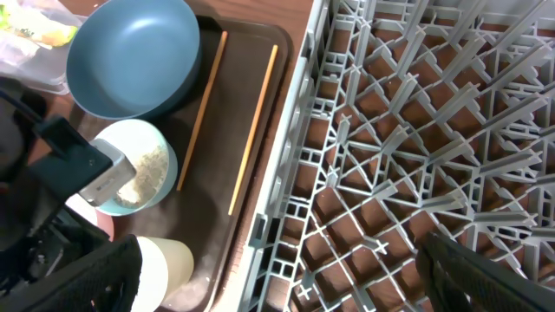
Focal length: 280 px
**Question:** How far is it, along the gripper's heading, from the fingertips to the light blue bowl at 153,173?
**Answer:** Approximately 25.0 centimetres

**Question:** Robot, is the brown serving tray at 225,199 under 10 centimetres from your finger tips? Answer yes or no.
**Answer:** No

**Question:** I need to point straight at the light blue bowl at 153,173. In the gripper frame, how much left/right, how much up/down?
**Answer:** Left: 16.1 centimetres; down: 10.3 centimetres

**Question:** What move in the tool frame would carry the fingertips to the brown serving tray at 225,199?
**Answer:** Left: 6.5 centimetres; down: 13.0 centimetres; forward: 23.1 centimetres

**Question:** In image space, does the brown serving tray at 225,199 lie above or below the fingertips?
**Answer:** Above

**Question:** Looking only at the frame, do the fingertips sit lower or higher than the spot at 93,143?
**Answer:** Lower

